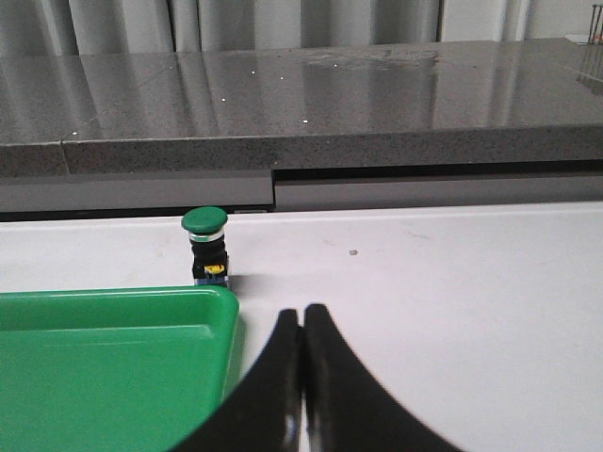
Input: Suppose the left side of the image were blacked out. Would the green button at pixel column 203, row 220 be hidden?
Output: Yes
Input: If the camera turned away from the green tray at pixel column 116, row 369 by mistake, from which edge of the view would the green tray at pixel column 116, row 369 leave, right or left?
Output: Left
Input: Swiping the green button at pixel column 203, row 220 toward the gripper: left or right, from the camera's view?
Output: Right
